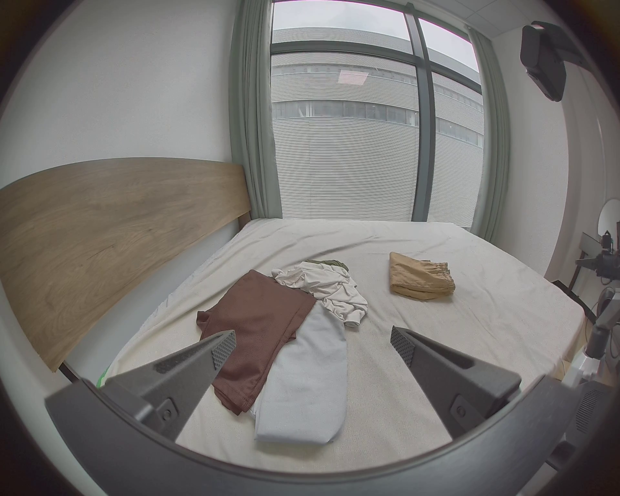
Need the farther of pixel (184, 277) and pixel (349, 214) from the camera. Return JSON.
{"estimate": "pixel (349, 214)"}

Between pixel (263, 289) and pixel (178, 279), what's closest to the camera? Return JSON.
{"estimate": "pixel (263, 289)"}

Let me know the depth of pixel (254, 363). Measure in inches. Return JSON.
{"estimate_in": 10.4}

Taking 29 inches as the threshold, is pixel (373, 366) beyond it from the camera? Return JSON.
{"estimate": false}

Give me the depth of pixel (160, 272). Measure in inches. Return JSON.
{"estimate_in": 19.3}

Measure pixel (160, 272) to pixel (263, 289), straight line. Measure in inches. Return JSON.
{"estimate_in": 16.7}

